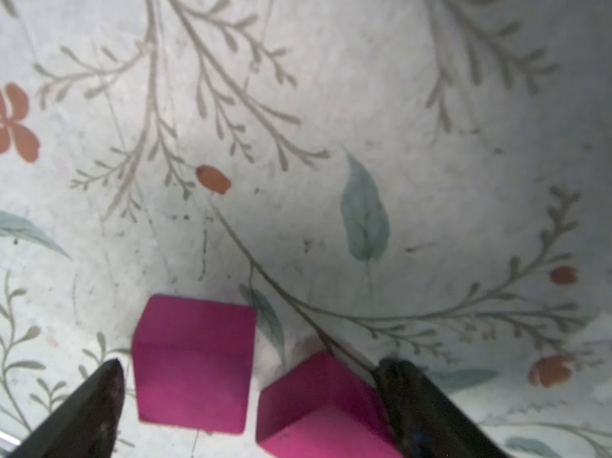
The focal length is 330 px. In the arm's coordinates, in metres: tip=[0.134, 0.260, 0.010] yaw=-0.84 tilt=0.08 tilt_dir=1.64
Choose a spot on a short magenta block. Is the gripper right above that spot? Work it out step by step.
Short magenta block: at (194, 366)
Where the gripper would land: (265, 367)
Offset right in the picture: about -0.016 m
Offset up in the picture: about 0.016 m
Picture right, in the arm's axes = (cos(yaw), sin(yaw)) = (cos(-0.84), sin(-0.84)) = (0.667, -0.745)
Picture up, in the arm's axes = (-sin(yaw), cos(yaw)) = (0.745, 0.667)
Move = offset right * picture right + offset up * picture up = -0.016 * (0.667, -0.745) + 0.016 * (0.745, 0.667) = (0.001, 0.023) m
Target = tip + move = (0.134, 0.260) + (0.001, 0.023) = (0.135, 0.283) m
Length of the move = sqrt(0.001^2 + 0.023^2) = 0.023 m
Lined up (within 0.02 m)? 0.023 >= 0.02, so no
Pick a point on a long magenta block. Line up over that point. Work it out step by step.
Long magenta block: at (324, 423)
Where the gripper would land: (265, 367)
Offset right in the picture: about 0.017 m
Offset up in the picture: about -0.002 m
Picture right, in the arm's axes = (cos(yaw), sin(yaw)) = (cos(-0.84), sin(-0.84)) = (0.667, -0.745)
Picture up, in the arm's axes = (-sin(yaw), cos(yaw)) = (0.745, 0.667)
Move = offset right * picture right + offset up * picture up = 0.017 * (0.667, -0.745) + (-0.002) * (0.745, 0.667) = (0.010, -0.014) m
Target = tip + move = (0.134, 0.260) + (0.010, -0.014) = (0.144, 0.246) m
Length of the move = sqrt(0.010^2 + (-0.014)^2) = 0.017 m
Lined up already (within 0.02 m)? 0.017 < 0.02, so yes
